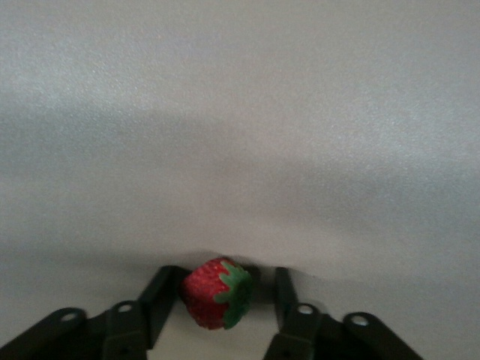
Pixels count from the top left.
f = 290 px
Query: From this vantage point, how far off is the strawberry? Round it.
Result: It's about 12 centimetres away.
Query: the strawberry how wide
Round it.
Result: About 3 centimetres, judging by the image.
